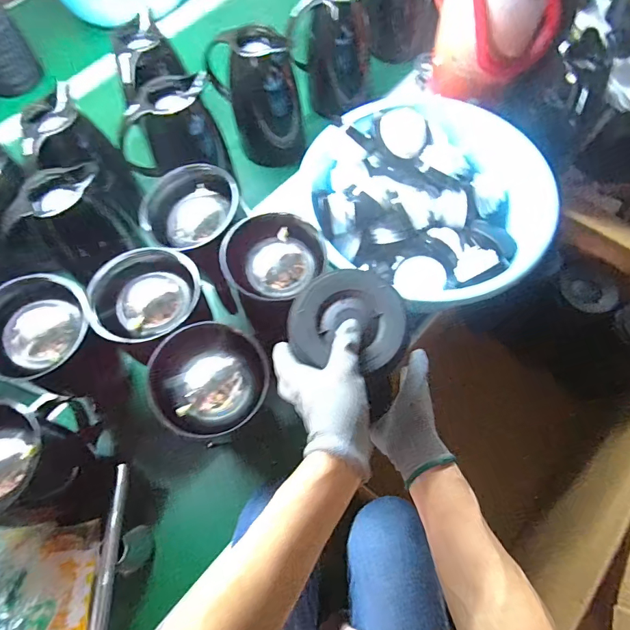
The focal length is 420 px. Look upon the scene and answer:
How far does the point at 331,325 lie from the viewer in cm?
42.5

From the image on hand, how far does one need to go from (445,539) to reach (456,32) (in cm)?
74.6

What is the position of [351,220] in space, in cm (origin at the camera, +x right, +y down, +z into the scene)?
(5.8, -14.2, 65.1)

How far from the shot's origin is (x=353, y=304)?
427mm

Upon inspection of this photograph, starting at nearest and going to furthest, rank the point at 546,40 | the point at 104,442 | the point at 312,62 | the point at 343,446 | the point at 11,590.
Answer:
the point at 343,446 → the point at 11,590 → the point at 104,442 → the point at 546,40 → the point at 312,62

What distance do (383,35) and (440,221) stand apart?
47.2cm

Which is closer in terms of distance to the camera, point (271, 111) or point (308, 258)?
point (308, 258)

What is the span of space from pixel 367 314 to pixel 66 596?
1.613 feet

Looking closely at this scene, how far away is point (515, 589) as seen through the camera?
34.6cm

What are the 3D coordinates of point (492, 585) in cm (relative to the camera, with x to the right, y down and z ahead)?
(16.2, 24.6, 35.5)

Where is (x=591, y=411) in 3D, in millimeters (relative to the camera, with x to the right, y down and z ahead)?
(592, 208, 854)

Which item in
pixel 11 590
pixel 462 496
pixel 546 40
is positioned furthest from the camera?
pixel 546 40

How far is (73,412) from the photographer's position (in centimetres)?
60.7

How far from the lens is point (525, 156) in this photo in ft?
2.129

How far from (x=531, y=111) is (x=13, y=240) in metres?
0.840

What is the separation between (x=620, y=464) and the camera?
709mm

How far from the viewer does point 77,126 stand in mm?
644

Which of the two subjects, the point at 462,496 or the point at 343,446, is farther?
the point at 462,496

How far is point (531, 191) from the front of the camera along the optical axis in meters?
0.655

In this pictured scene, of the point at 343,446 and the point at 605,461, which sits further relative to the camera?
the point at 605,461

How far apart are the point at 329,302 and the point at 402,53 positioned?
72.7cm

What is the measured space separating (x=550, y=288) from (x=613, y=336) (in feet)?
0.490

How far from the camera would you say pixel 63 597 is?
1.595ft
